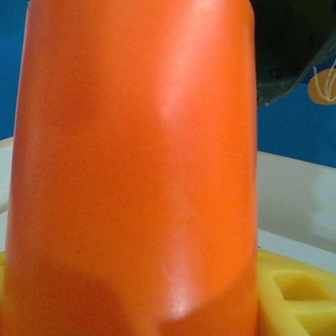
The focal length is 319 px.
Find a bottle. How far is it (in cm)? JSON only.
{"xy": [133, 150], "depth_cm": 5.3}
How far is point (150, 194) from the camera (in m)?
0.05
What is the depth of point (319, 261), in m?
0.49
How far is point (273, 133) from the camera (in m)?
0.57
